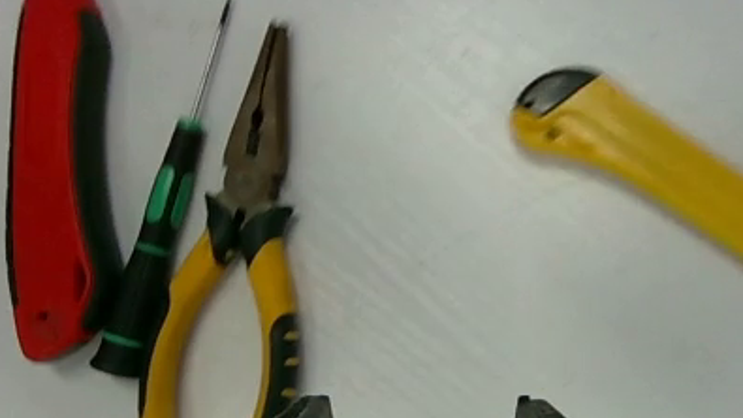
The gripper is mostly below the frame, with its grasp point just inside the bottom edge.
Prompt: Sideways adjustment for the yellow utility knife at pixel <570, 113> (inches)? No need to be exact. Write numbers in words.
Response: Two inches to the right.

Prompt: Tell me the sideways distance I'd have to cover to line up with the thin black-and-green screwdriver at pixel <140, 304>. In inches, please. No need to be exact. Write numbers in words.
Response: Four inches to the left.

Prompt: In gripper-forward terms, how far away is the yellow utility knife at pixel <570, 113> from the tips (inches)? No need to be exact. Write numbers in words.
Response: Five inches.

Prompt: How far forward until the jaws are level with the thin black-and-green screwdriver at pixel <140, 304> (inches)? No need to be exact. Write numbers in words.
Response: Four inches.

